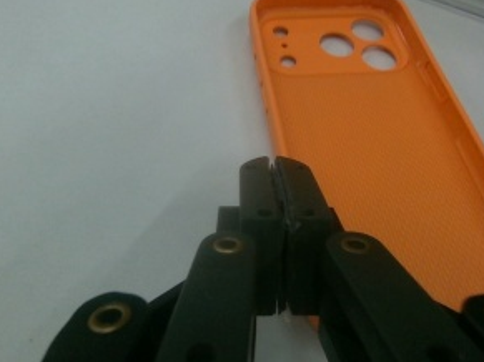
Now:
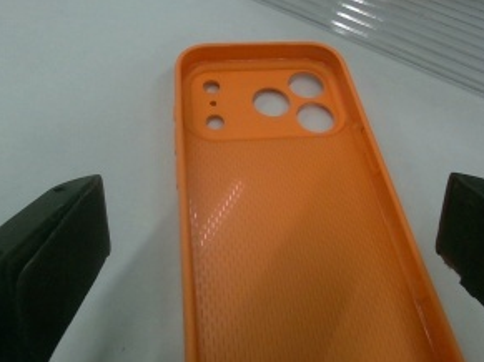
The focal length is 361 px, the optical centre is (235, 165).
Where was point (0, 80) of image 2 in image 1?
[87, 29]
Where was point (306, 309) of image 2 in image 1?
[392, 210]
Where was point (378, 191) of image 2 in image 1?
[445, 117]
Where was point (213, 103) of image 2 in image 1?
[284, 46]
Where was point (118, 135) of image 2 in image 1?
[202, 72]
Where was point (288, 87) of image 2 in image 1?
[351, 31]
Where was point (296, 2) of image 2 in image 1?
out of view
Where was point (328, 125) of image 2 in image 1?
[391, 64]
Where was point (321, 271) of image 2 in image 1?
[401, 181]
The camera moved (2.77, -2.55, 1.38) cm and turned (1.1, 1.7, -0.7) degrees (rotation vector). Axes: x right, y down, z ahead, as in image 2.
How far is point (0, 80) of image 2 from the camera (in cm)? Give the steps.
In image 1: (87, 29)
Lens distortion: small
With the camera's turn undone = (87, 29) rotated by (-1.1, -1.7, 0.7) degrees = (77, 33)
Shift in x = 77 - 0 = 77 px
Pixels from centre = 77 - 235 = -158 px
Depth = (focal length * move right - pixels from centre * move ahead) / shift = (361 * 2.77 - (-158) * 1.38) / 77 = (999.97 - (-218.04)) / 77 = 1218.01 / 77 = 15.8 cm
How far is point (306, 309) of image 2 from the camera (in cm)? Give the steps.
In image 1: (392, 210)
Lens distortion: small
With the camera's turn undone = (392, 210) rotated by (-1.1, -1.7, 0.7) degrees = (379, 218)
Shift in y = 218 - 309 = -91 px
Pixels from centre = 218 - 165 = 53 px
Depth = (focal length * move down - pixels from centre * move ahead) / shift = (361 * (-2.55) - 53 * 1.38) / (-91) = (-920.55 - 73.14) / (-91) = -993.69 / (-91) = 10.9 cm
